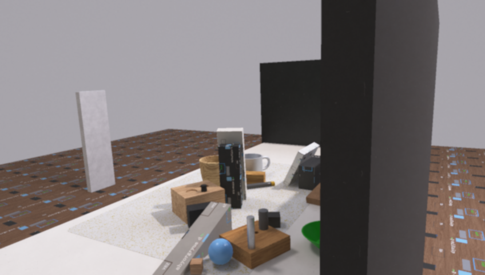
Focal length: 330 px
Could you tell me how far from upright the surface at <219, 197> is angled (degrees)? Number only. 0
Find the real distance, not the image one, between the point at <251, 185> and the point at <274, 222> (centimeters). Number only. 25.4
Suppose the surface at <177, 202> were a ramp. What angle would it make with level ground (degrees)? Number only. 90
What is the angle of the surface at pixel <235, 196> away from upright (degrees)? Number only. 0
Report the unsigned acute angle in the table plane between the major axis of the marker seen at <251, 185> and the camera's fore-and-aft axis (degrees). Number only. 75
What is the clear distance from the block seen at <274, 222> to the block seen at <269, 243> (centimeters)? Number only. 3.0
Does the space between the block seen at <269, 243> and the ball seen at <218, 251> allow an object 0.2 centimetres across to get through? yes
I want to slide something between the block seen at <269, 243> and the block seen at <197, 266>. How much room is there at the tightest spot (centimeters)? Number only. 5.8
